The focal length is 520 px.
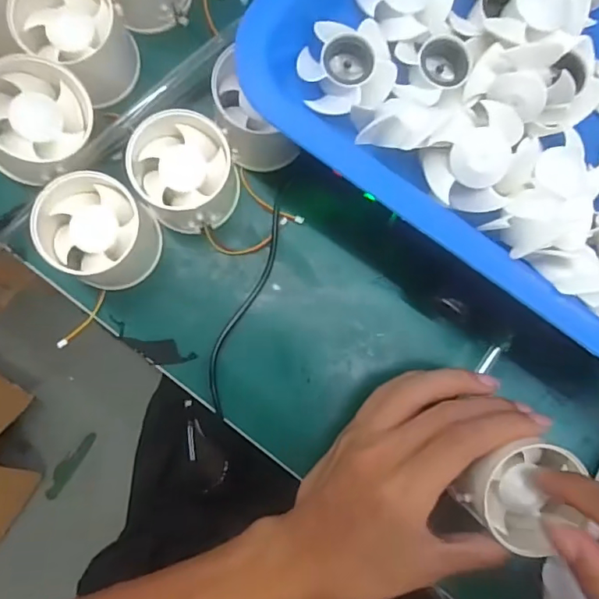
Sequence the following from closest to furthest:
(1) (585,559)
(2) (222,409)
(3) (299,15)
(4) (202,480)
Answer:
(1) (585,559) → (3) (299,15) → (2) (222,409) → (4) (202,480)

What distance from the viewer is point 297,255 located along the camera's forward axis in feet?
1.024

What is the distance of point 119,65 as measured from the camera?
29.8cm

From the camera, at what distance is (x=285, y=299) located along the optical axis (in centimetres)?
30.9

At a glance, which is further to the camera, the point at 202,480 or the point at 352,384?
the point at 202,480

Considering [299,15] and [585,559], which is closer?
[585,559]

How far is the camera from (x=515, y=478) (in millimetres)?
244

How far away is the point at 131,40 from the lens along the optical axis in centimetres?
30.4

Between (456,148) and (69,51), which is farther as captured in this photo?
(69,51)

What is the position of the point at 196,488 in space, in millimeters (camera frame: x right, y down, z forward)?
(-88, 162, 443)

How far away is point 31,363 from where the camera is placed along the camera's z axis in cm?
97.5

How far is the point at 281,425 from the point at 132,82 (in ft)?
0.730

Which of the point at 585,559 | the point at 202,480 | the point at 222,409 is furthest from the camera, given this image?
the point at 202,480

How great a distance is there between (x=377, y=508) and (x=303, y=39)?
220 mm

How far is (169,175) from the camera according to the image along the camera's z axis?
0.271 meters

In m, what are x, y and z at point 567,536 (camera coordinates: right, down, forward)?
(0.104, 0.092, 0.202)

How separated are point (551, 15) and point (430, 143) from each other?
7.8cm

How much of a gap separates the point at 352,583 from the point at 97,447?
2.857ft

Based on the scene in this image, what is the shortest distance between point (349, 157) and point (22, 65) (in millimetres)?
171

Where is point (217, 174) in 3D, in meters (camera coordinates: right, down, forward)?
(-0.044, -0.067, 0.276)

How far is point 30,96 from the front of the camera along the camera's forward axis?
259 mm

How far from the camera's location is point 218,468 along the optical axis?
0.439 meters

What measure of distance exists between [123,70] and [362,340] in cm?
21.2
